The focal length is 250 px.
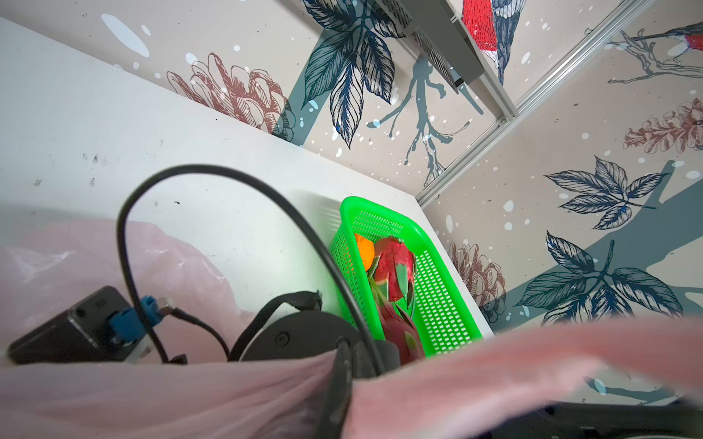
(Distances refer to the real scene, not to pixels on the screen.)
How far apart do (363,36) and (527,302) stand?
0.790 m

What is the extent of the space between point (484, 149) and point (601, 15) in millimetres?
406

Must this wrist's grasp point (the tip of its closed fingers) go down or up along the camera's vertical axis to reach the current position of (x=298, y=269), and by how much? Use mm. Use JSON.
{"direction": "down", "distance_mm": 34}

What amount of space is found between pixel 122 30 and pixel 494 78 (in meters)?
0.802

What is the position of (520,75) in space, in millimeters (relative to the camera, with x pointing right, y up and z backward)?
(506, 383, -732)

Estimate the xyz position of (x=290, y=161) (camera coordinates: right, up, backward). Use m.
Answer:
(-0.141, 0.115, -0.580)

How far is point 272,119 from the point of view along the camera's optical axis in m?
0.595

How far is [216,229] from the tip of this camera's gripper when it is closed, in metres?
0.324

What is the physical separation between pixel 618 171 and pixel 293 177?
793mm

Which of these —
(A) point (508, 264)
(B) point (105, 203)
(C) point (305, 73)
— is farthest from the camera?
(A) point (508, 264)

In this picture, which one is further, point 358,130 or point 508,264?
point 508,264

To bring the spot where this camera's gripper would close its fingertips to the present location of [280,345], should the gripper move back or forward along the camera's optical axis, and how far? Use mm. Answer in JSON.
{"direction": "forward", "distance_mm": 20}

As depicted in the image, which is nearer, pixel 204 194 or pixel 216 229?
pixel 216 229

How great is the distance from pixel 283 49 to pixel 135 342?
0.528 m

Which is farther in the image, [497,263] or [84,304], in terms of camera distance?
[497,263]

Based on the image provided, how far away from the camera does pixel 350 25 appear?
1.683ft

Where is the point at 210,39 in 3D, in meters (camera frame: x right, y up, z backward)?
(-0.256, 0.299, -0.452)

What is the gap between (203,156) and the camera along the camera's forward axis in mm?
421

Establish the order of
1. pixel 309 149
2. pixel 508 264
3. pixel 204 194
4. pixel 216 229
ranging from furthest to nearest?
pixel 508 264, pixel 309 149, pixel 204 194, pixel 216 229

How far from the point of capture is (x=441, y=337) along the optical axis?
0.476m

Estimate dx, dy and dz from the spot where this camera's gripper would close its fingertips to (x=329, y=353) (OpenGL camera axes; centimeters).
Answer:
(-0.9, -0.8, -1.8)

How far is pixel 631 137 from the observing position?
0.603 m

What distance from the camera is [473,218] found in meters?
0.872

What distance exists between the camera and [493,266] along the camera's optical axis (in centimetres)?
79.7

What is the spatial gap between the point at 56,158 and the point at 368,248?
0.415 meters

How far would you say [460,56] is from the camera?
17.78 inches

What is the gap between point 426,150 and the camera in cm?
85.4
